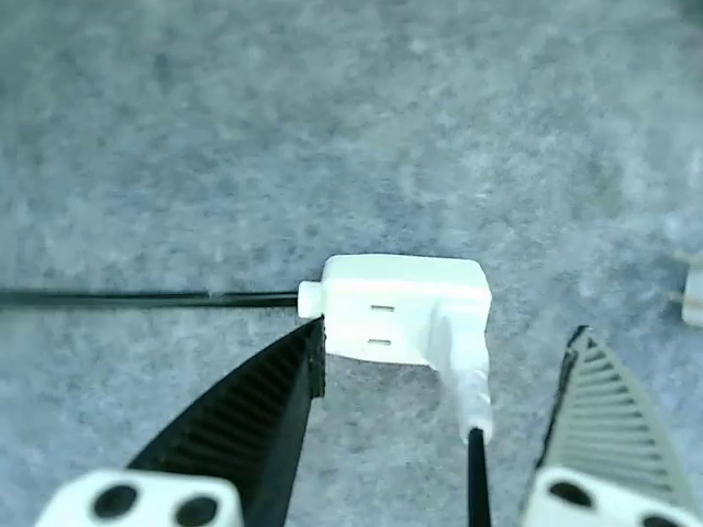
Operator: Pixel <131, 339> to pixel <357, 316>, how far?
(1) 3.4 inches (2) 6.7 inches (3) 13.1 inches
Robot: (1)
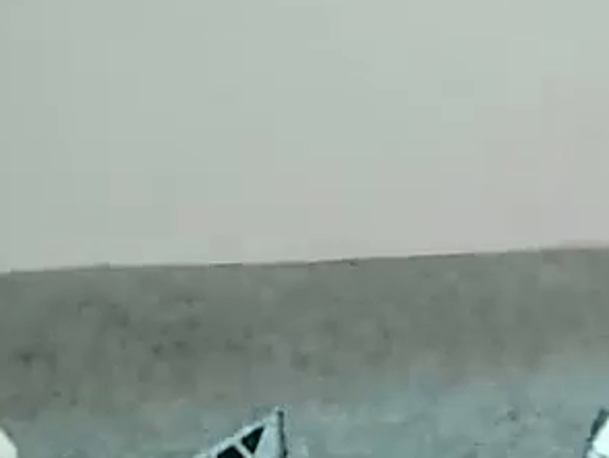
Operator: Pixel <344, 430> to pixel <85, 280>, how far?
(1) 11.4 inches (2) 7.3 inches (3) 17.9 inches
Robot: (2)
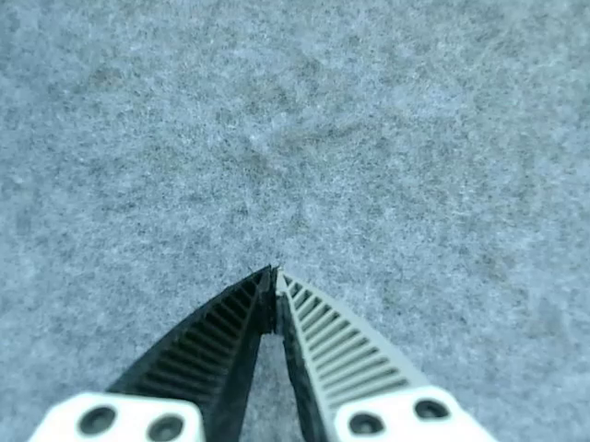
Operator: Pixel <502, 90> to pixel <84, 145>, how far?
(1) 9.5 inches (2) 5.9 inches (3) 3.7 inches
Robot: (2)
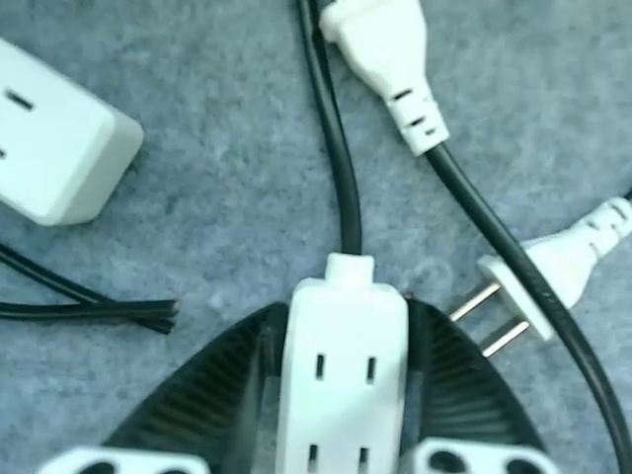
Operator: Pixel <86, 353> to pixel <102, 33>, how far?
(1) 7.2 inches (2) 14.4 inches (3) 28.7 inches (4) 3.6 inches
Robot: (4)
